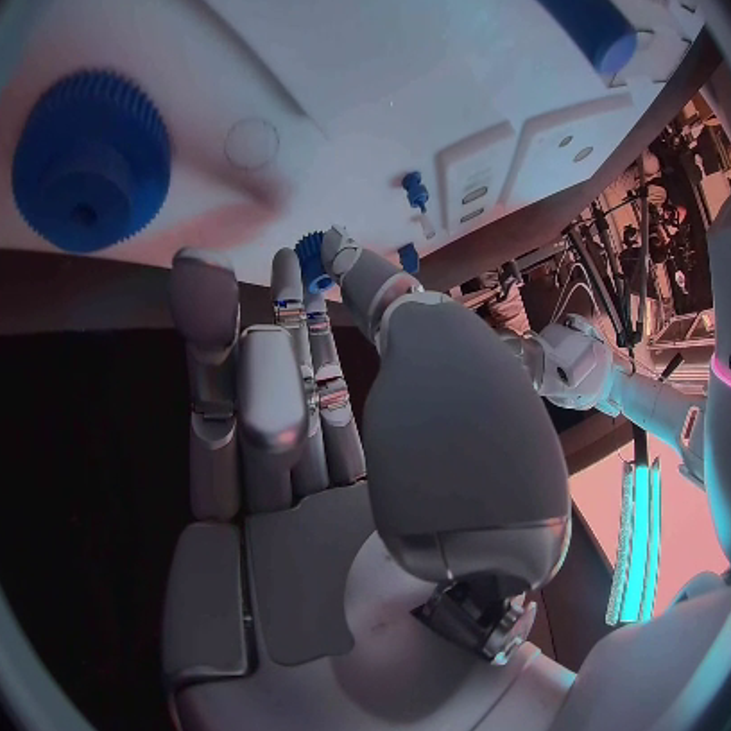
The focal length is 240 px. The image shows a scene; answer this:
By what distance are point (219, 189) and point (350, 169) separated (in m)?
0.068

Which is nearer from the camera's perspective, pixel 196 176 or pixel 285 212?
pixel 196 176

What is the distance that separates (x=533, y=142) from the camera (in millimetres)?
112

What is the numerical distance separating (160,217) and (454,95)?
0.148m

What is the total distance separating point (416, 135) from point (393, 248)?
0.432 ft

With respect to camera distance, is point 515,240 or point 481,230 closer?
point 481,230

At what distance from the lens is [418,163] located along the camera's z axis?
0.413 ft

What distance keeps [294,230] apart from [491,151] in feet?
0.447

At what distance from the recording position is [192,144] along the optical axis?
0.061 metres

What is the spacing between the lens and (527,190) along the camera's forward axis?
18.8cm

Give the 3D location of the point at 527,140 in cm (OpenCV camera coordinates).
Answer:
(11.2, -12.1, 11.4)

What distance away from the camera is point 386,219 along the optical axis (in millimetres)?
177

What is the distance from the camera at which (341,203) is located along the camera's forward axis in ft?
0.454

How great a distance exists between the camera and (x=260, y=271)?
173 millimetres

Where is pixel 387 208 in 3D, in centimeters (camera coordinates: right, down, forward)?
(1.7, -9.3, 16.3)

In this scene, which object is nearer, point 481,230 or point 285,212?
point 285,212

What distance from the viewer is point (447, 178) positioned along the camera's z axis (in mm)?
136

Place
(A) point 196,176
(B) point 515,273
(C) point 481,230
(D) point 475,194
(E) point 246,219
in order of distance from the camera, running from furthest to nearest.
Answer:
1. (B) point 515,273
2. (C) point 481,230
3. (D) point 475,194
4. (E) point 246,219
5. (A) point 196,176

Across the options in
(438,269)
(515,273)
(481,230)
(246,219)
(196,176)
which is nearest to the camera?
(196,176)

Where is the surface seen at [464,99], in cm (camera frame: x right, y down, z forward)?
(5.0, -10.5, 8.4)

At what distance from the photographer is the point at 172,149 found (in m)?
0.058

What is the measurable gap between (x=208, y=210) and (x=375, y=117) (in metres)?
0.088

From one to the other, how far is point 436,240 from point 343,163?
179 mm
